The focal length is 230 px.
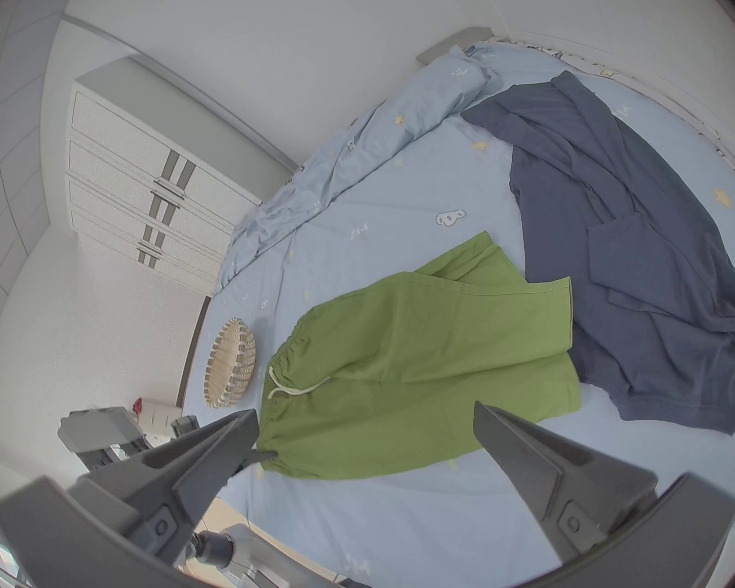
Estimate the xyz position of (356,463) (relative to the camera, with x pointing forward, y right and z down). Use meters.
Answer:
(0.279, -0.014, 0.236)

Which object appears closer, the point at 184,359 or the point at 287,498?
the point at 287,498

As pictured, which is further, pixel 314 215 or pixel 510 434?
pixel 314 215

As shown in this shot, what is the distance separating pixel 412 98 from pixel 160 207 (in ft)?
5.65

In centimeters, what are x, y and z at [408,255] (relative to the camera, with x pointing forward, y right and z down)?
(40.8, 7.4, -6.9)

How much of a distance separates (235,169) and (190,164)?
28.0 cm

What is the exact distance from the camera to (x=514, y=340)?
22.9cm

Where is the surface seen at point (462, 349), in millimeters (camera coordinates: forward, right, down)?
(264, 114, 67)

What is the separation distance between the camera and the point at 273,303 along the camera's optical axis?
670 mm

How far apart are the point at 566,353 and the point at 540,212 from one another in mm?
193

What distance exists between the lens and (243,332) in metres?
0.56

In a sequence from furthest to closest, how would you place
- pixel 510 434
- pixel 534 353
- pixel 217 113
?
pixel 217 113 > pixel 534 353 > pixel 510 434

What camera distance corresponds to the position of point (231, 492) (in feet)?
1.41

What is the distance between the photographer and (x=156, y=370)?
2390 mm

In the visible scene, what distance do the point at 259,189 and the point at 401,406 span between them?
151.4 centimetres

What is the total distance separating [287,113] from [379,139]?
3.869 ft

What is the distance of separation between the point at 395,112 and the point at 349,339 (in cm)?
64.4

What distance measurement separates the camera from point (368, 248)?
48.8 centimetres

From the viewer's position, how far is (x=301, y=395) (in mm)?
391

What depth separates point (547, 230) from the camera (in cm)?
25.7

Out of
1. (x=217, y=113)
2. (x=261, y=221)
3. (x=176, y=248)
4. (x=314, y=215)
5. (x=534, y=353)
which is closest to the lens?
(x=534, y=353)

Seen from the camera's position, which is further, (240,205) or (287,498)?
(240,205)

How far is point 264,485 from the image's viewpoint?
1.252 feet
